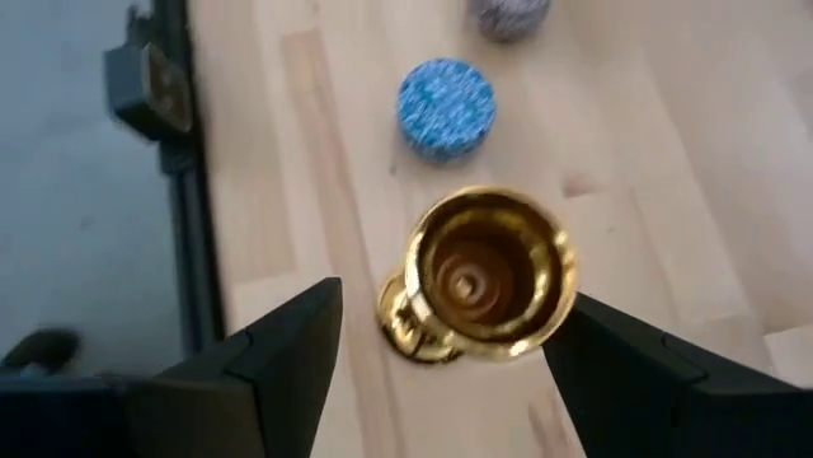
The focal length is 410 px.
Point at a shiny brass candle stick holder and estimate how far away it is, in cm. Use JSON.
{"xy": [478, 294], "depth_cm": 9.5}
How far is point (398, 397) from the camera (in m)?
0.253
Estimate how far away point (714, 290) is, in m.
0.267
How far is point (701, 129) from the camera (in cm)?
29.4
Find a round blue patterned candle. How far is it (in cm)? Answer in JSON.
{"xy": [447, 106], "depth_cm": 25.5}
